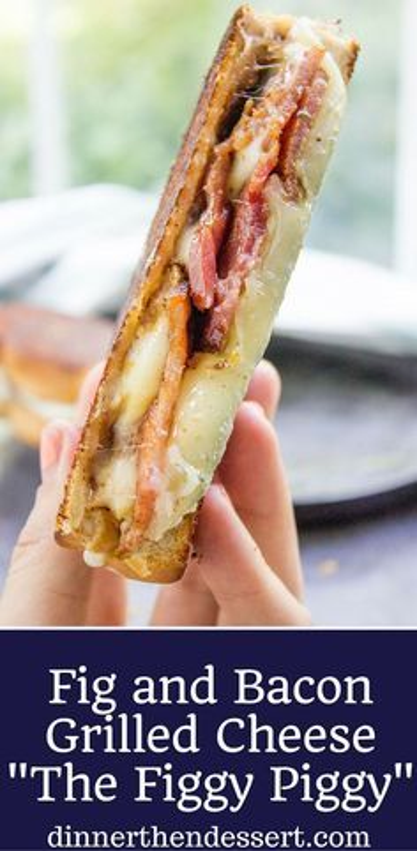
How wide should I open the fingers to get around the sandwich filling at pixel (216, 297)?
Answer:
2.4 cm
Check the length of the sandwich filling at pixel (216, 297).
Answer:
12.3 cm
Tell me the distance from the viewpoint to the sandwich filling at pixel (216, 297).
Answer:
38.1 cm
